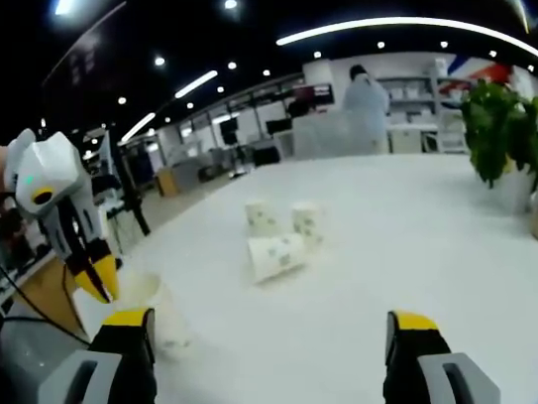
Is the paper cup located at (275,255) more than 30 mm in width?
Yes.

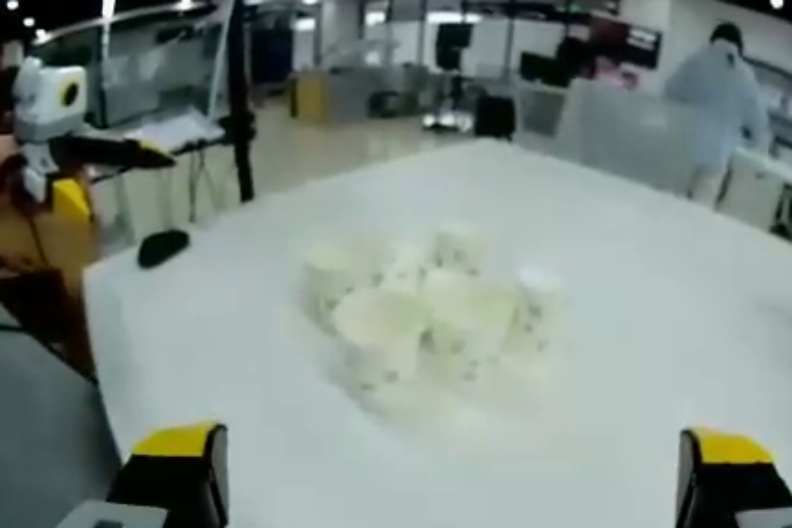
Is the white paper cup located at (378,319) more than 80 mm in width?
No.

